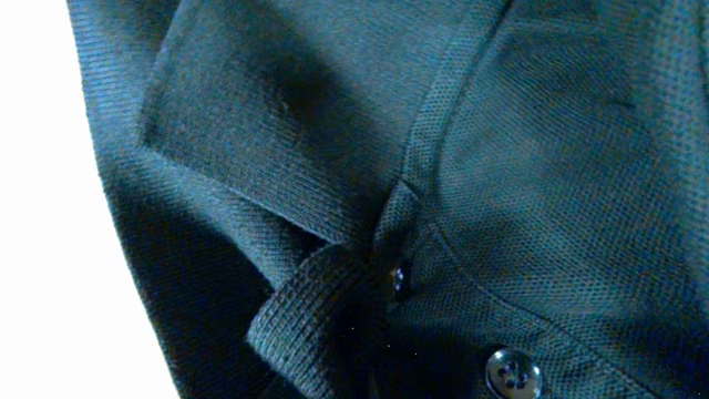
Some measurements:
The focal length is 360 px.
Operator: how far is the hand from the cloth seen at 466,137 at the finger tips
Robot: about 5.7 cm
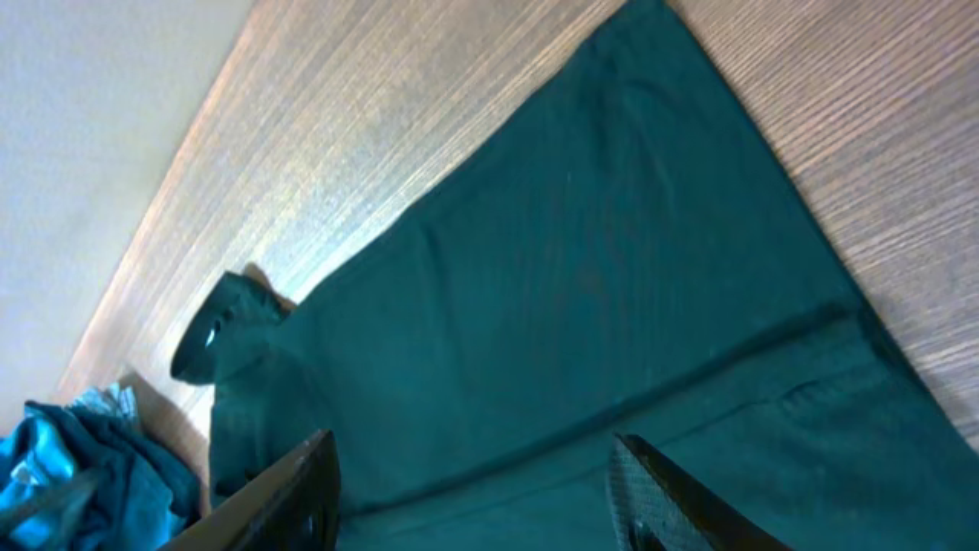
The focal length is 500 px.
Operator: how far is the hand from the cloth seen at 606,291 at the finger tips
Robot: about 19.2 cm
